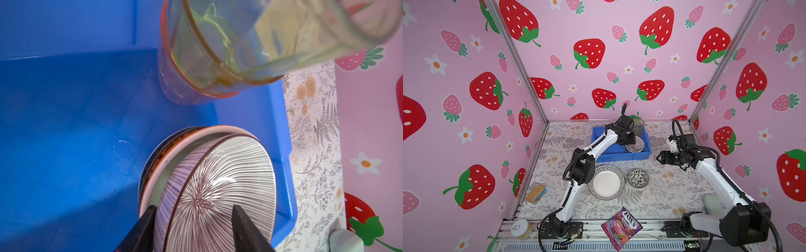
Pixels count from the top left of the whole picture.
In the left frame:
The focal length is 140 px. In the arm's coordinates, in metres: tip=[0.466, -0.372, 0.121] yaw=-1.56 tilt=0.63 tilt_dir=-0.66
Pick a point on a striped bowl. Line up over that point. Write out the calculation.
Striped bowl: at (216, 185)
Going straight down, the gripper lands at: (184, 200)
Gap right in the image ≈ 0.029 m
Gap up in the image ≈ 0.008 m
Image right, in the arm's axes = (cos(yaw), sin(yaw)) = (cos(-1.56), sin(-1.56)) = (0.011, -1.000)
Image up, in the arm's axes = (-sin(yaw), cos(yaw)) = (1.000, 0.011)
Move = gap right × image right + gap up × image up = 0.029 × (0.011, -1.000) + 0.008 × (1.000, 0.011) = (0.008, -0.029) m
Goal = tip + move = (0.466, -0.372) + (0.008, -0.029) = (0.474, -0.401) m
Length of the move = √(0.008² + (-0.029)²) = 0.030 m
Lined up already (within 0.02 m)? 0.030 ≥ 0.02, so no
